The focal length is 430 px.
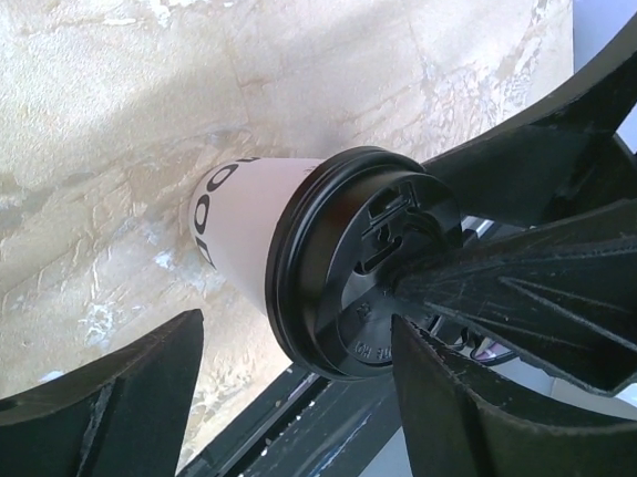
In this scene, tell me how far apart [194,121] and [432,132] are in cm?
19.3

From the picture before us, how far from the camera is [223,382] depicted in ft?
0.888

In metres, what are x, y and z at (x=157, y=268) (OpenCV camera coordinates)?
(-0.084, 0.016, 0.225)

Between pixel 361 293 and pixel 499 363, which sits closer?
pixel 361 293

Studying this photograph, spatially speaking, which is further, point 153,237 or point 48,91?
point 153,237

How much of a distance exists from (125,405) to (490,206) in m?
0.171

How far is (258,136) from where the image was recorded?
0.244 metres

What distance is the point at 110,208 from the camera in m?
0.204

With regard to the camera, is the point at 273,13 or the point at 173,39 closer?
the point at 173,39

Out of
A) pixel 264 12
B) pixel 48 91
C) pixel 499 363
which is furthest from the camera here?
pixel 499 363

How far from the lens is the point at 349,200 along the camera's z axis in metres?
0.136

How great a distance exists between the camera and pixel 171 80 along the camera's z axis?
0.207 meters

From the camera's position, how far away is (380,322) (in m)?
0.157

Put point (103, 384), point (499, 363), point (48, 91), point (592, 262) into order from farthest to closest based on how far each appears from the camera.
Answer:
point (499, 363), point (48, 91), point (592, 262), point (103, 384)

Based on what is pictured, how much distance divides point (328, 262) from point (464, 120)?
0.906ft

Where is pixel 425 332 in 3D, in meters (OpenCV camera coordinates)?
(0.030, 0.027, 0.122)

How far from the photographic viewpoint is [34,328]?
196 millimetres

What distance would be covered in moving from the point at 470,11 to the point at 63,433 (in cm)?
36.7

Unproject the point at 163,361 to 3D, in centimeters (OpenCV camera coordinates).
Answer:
(-3.9, 3.1, 10.8)

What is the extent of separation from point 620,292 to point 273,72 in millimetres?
194

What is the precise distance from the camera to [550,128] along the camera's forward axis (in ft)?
0.569

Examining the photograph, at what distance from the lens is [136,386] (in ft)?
0.302

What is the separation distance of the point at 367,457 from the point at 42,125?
35.0cm
